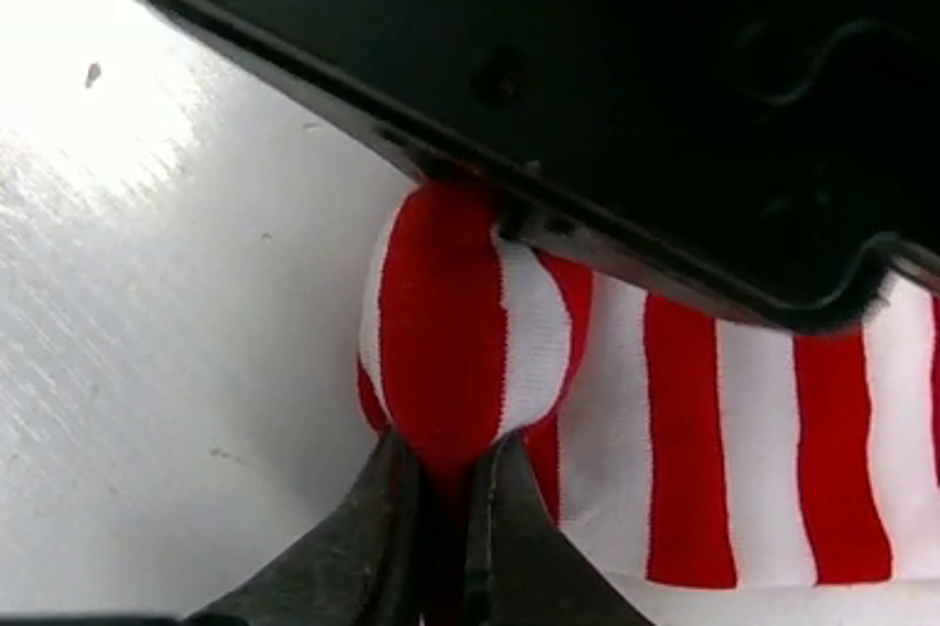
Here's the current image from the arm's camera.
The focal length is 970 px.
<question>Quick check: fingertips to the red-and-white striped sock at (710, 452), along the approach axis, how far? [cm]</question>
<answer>1.1</answer>
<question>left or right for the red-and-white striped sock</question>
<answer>right</answer>
